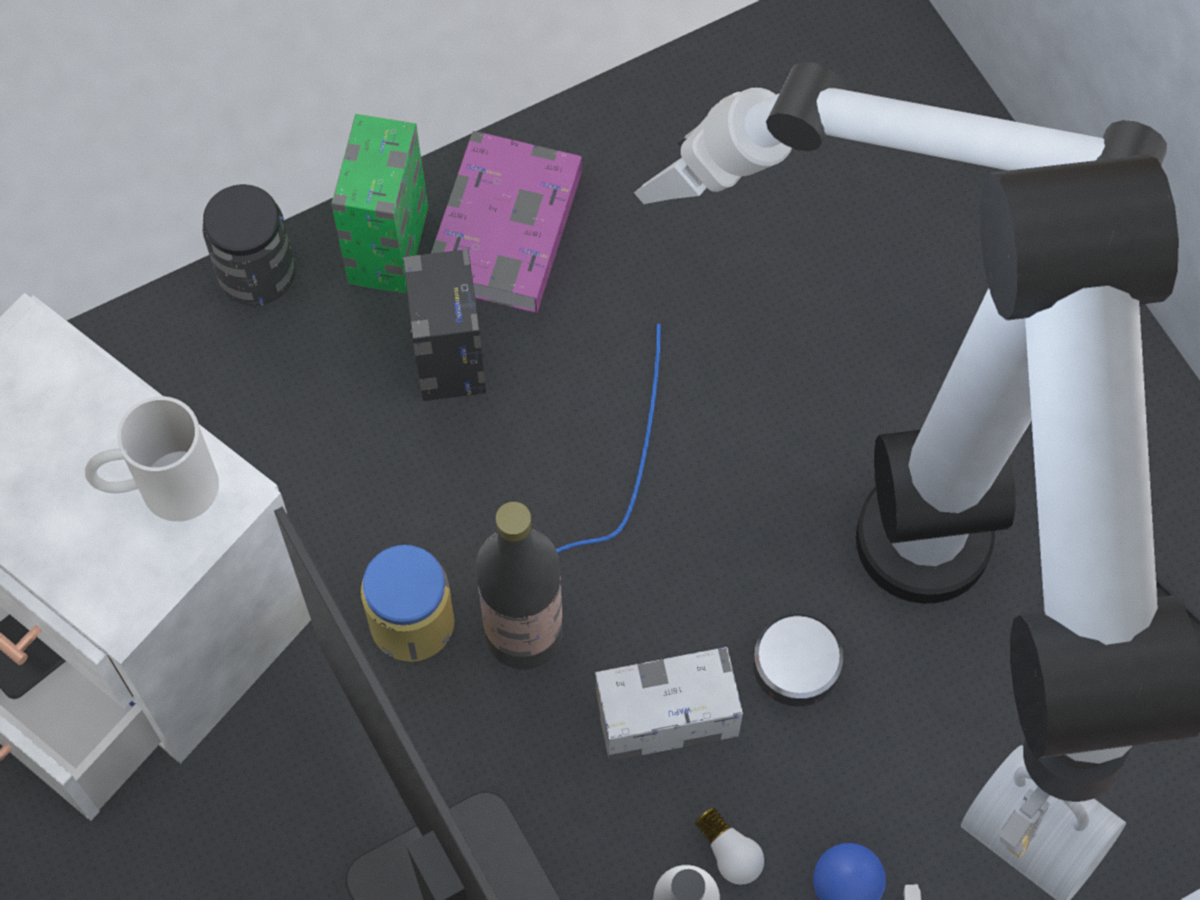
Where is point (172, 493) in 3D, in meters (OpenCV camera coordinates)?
(-0.357, 0.036, 1.952)

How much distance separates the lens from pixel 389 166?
2.301 metres

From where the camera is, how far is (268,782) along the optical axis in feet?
7.308

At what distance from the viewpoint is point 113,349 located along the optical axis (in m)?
2.411

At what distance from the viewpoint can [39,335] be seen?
2.080m

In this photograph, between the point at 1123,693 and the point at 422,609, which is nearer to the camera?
the point at 1123,693

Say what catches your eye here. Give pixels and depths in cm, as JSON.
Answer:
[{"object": "box", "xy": [380, 201], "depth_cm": 228.5}]

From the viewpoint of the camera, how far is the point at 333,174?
345.2cm

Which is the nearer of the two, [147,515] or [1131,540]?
[1131,540]

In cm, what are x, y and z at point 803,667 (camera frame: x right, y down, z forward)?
(19.5, 20.8, 223.6)

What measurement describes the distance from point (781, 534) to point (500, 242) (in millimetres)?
422

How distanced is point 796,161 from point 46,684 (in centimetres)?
94.8

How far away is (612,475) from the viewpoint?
7.723 ft

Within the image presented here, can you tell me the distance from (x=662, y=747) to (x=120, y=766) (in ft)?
1.669

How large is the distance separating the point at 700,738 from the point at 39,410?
0.686m

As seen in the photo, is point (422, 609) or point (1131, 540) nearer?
point (1131, 540)

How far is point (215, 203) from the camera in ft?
7.678

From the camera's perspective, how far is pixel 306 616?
7.466 feet
